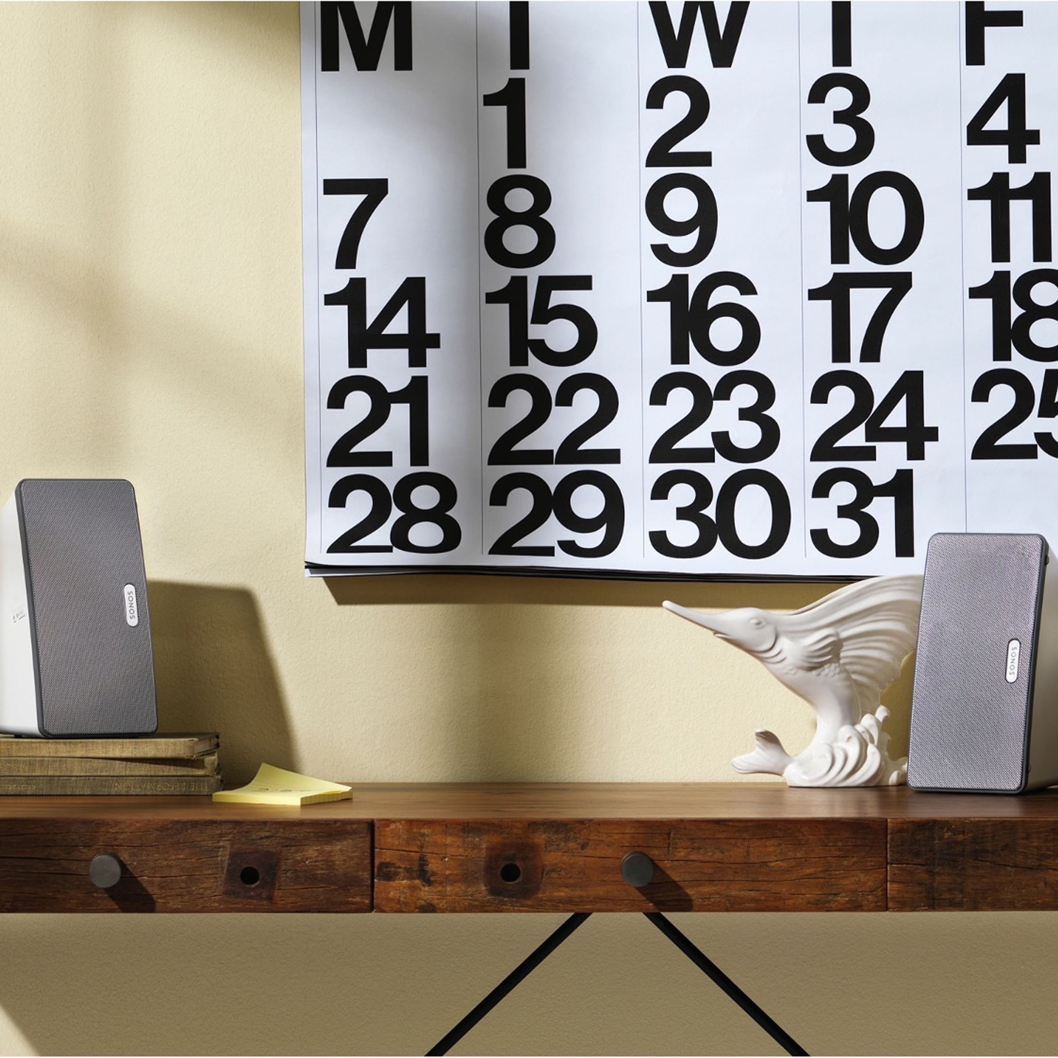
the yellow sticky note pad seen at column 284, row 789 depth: 176 cm.
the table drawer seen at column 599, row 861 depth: 158 cm.
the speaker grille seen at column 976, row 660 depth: 176 cm.
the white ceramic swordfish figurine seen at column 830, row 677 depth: 181 cm.
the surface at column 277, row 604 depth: 199 cm.
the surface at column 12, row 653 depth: 185 cm.
